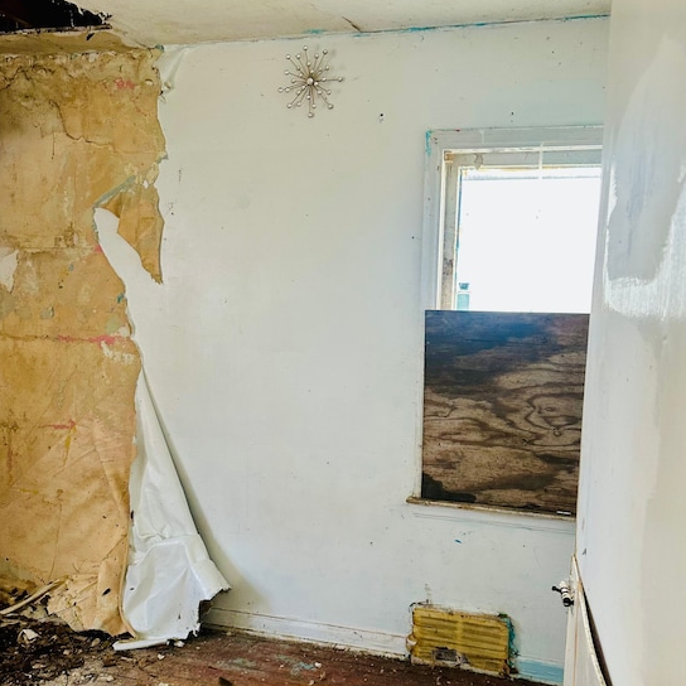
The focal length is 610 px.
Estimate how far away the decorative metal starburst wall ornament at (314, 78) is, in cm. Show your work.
Edge pixels: (328, 52), (306, 112)
Physical size ≈ 25.5 cm
Size in the image = √((328 − 306)² + (112 − 52)²) = 64 px
Distance from the camera = focal length × physical size ÷ size in the image = 610 × 25.5 ÷ 64 = 243.0 cm
